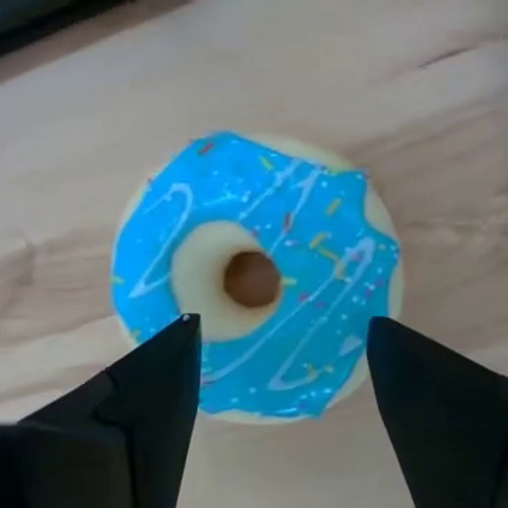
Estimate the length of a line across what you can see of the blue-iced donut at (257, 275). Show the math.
Real size ≈ 7.3 cm
Opposite edges: (214, 413), (295, 154)
Size in the image = √((295 - 214)² + (413 - 154)²) = 271 px
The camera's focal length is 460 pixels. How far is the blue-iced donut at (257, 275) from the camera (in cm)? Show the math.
Depth = focal length × real size / size in the image = 460 × 7.3 / 271 = 12.4 cm
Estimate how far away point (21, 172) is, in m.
0.16
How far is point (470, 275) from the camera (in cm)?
14.6
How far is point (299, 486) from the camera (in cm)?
15.7
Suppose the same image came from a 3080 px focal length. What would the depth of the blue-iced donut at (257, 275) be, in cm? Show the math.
Depth = focal length × real size / size in the image = 3080 × 7.3 / 271 = 83.0 cm
